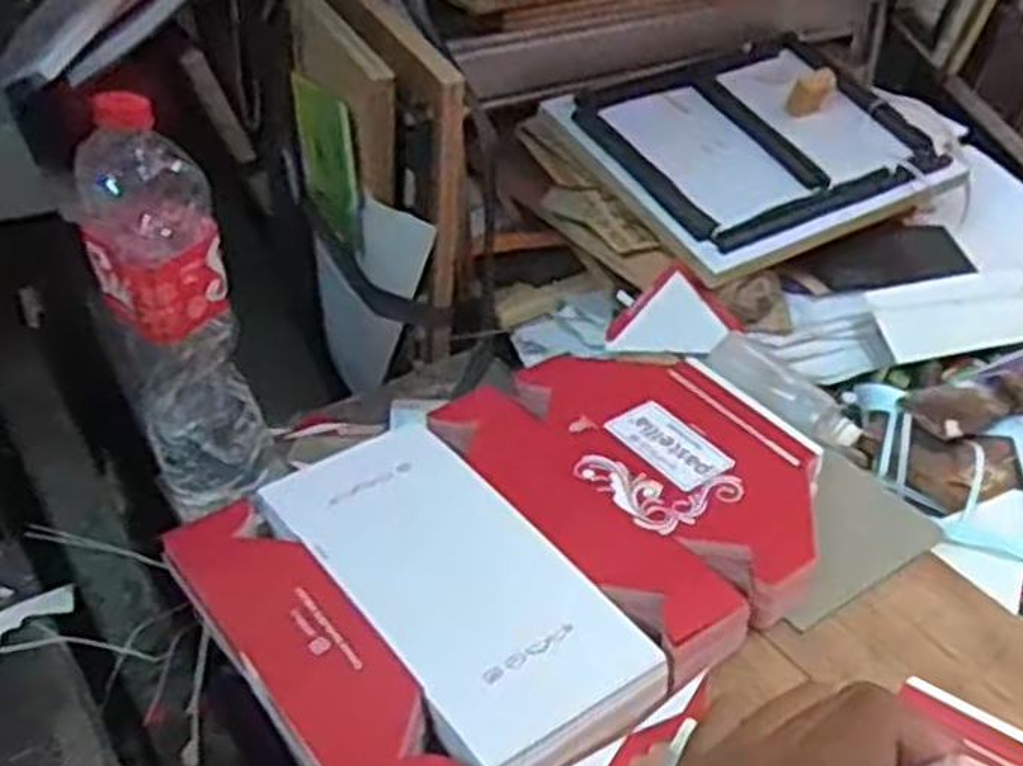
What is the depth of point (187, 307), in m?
0.675
